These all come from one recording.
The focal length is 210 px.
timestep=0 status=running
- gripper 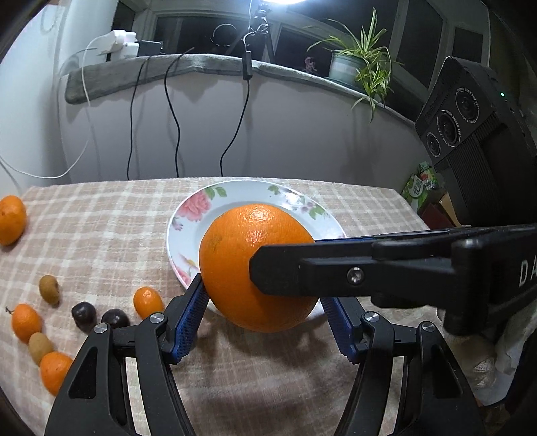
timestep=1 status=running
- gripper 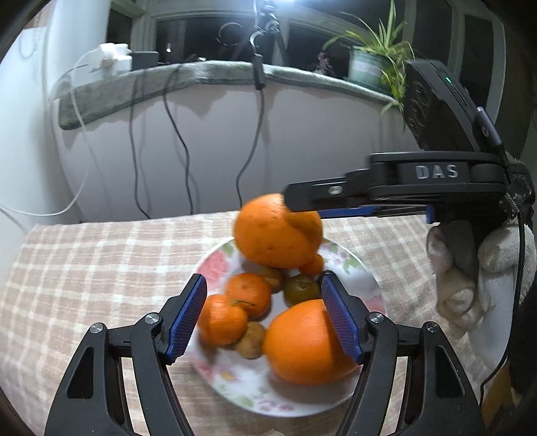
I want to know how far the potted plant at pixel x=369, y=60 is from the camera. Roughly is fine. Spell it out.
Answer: thirty-four centimetres
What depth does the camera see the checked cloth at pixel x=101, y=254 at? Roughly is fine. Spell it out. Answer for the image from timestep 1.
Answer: nineteen centimetres
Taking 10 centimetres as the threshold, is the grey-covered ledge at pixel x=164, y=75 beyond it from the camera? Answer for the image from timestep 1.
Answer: yes
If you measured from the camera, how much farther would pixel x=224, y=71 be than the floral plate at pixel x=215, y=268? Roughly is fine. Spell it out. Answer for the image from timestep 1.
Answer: ten centimetres
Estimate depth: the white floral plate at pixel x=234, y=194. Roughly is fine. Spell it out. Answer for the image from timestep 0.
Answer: twenty-four centimetres
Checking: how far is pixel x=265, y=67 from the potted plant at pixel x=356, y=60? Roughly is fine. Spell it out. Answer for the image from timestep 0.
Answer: twenty-eight centimetres
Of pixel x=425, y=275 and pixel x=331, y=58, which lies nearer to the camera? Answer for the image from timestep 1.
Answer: pixel x=425, y=275
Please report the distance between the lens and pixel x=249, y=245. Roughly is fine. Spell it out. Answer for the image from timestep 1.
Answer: fifteen centimetres
